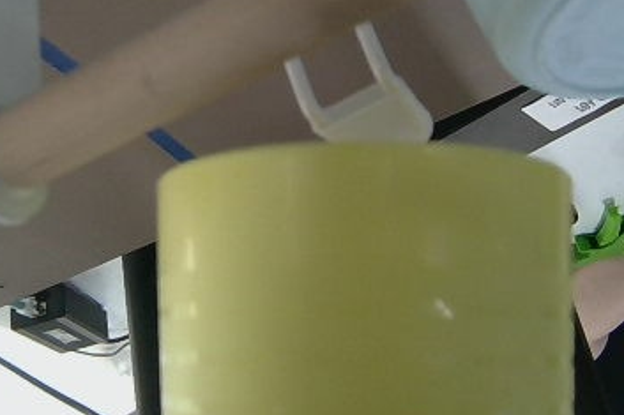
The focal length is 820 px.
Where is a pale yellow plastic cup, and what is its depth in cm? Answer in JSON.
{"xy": [368, 324], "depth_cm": 8.8}
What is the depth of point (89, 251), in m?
0.524
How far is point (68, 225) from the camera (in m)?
0.492
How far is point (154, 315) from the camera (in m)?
0.594
